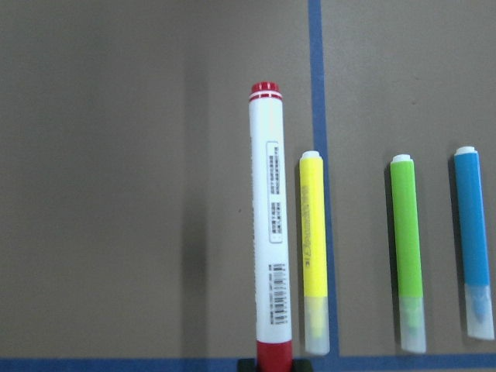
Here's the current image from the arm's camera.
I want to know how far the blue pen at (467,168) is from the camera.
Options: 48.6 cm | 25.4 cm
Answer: 25.4 cm
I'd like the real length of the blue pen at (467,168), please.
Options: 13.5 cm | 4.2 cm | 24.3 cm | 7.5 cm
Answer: 13.5 cm
